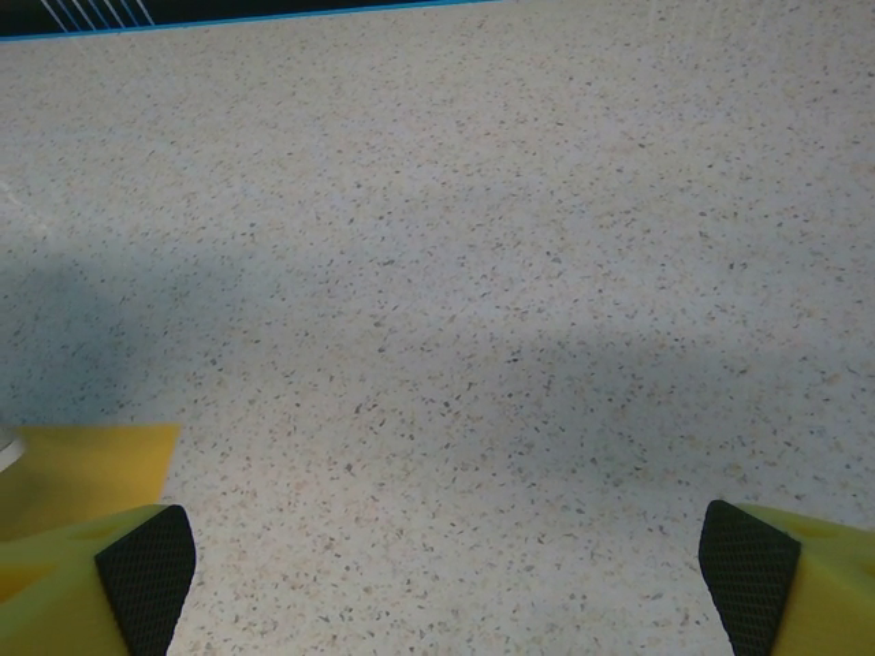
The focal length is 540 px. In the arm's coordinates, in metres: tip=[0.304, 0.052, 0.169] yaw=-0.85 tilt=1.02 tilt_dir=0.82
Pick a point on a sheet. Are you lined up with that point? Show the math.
Sheet: pixel (82, 458)
Going straight down, the gripper lands at: (503, 609)
Offset right in the image ~ -0.232 m
Offset up in the image ~ 0.079 m
Image right, in the arm's axes = (cos(yaw), sin(yaw)) = (cos(-0.85), sin(-0.85)) = (0.660, -0.751)
Image up, in the arm's axes = (-sin(yaw), cos(yaw)) = (0.751, 0.660)
Move = offset right * image right + offset up * image up = -0.232 * (0.660, -0.751) + 0.079 * (0.751, 0.660) = (-0.094, 0.226) m
New position = tip + move = (0.304, 0.052) + (-0.094, 0.226) = (0.210, 0.278) m
Distance to move = sqrt((-0.094)**2 + 0.226**2) = 0.245 m
Lined up (within 0.02 m)? 0.245 >= 0.02, so no
